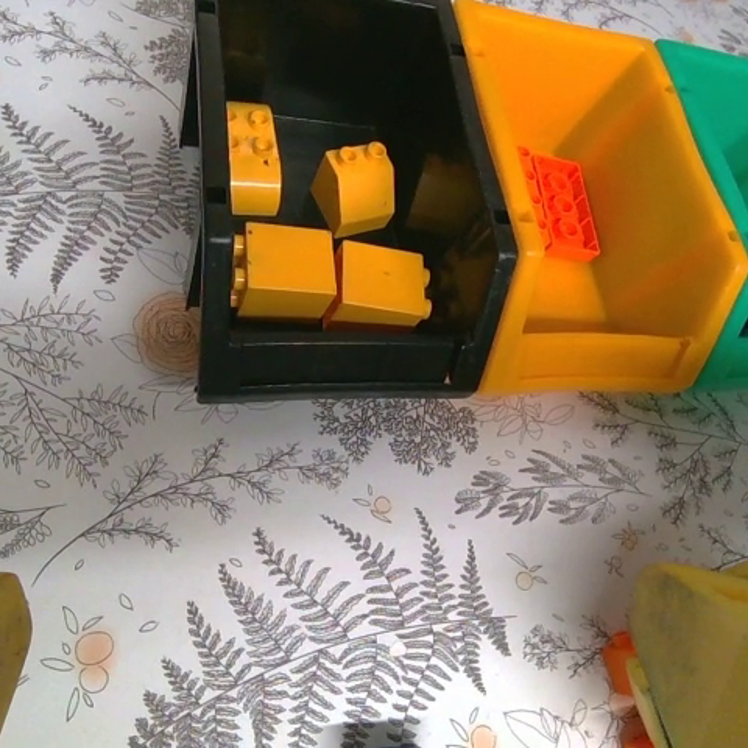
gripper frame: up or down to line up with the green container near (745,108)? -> Up.
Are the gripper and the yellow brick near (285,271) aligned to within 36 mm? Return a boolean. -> True
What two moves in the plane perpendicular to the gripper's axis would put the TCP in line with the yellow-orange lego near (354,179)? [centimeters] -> Right 1.5 cm, up 2.9 cm.
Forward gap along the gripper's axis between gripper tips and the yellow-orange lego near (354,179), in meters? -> 0.230 m.
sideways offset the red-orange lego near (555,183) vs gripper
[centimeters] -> Right 13.7 cm.
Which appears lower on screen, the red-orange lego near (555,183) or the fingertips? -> The fingertips.
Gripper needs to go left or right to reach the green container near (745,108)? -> Right.
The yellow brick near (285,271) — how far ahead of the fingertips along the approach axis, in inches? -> 7.0 in.
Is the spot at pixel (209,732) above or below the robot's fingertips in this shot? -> Below.
